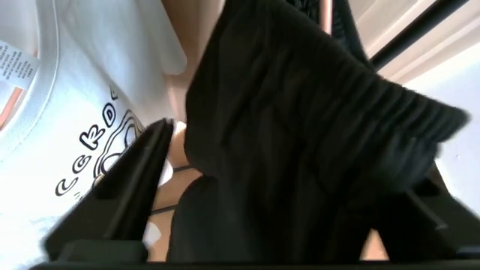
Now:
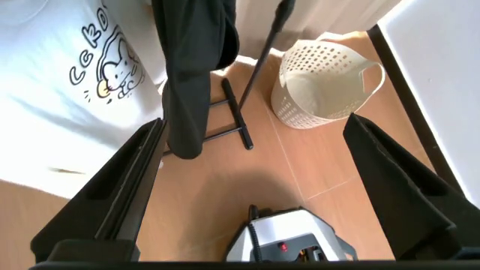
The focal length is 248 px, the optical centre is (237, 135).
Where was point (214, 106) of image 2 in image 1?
hidden
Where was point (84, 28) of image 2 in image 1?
[83, 134]
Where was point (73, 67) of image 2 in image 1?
[65, 179]
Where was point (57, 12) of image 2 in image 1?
[46, 133]
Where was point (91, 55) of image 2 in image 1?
[88, 157]
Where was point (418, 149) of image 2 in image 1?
hidden
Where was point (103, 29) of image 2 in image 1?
[109, 125]
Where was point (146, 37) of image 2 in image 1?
[160, 106]
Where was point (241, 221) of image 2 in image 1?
out of view
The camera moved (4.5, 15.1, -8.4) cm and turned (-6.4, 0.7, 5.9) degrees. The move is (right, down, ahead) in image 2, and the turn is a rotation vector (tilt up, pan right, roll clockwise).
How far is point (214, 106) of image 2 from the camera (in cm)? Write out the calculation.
Same point in image 1: hidden, so can't triangulate
Depth by eye ~ 132.6 cm
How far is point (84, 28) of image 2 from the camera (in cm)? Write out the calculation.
Same point in image 1: (83, 134)
Lens distortion: small
Corrected for the turn = (83, 134) rotated by (6.4, -0.7, -5.9) degrees = (78, 122)
Shift in y = 122 - 28 = 94 px
Pixels from centre = 122 - 135 = -13 px
Depth = (focal length * move down - pixels from centre * move ahead) / shift = (248 * 15.1 - (-13) * (-8.4)) / 94 = (3744.8 - 109.2) / 94 = 3635.6 / 94 = 38.7 cm
